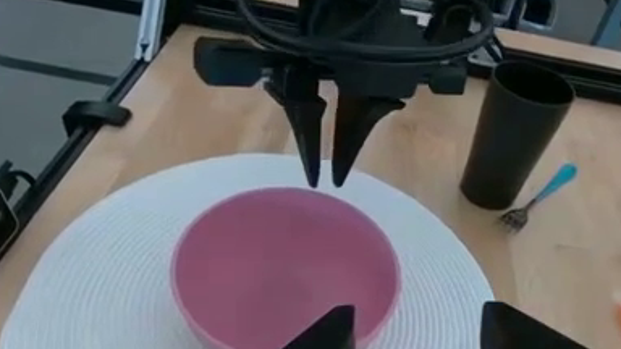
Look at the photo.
> Taking the gripper as zero, is the black cup's sideways error toward the camera's right or left?
[A] left
[B] right
[B] right
> Seen from the wrist camera, if the gripper carried a box over to the black cup, which way would the gripper move, left or right?
[A] left
[B] right
[B] right
